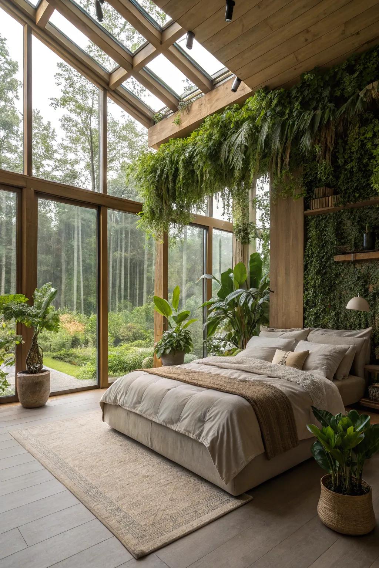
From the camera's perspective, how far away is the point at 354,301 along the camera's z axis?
3.87 m

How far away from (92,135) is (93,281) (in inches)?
84.1

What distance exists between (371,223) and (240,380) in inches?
92.3

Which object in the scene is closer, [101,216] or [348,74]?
[348,74]

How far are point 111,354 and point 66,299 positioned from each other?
3.65 ft

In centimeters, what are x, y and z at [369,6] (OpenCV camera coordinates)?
(161, -249, 332)

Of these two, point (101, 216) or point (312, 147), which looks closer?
point (312, 147)

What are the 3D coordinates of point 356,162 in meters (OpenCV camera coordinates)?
(1.81, -1.32, 4.02)

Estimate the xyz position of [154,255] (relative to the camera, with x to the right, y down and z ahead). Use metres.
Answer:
(-0.59, -0.47, 6.20)

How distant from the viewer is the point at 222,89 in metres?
5.05

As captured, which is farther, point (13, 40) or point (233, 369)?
point (13, 40)

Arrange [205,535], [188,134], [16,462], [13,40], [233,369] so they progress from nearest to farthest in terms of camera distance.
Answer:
[205,535], [16,462], [233,369], [13,40], [188,134]

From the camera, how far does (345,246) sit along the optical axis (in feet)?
14.0

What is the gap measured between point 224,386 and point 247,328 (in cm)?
267

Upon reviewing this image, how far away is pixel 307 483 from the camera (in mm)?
2613

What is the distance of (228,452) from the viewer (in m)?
2.36

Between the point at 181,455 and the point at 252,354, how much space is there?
1.66 metres

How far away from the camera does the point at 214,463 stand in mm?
2402

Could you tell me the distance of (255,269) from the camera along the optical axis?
19.4 ft

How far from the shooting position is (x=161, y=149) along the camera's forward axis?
5582mm

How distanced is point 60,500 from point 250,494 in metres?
1.24

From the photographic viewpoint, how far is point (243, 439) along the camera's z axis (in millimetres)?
2389

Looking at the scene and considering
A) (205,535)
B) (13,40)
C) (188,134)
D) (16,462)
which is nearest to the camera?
(205,535)
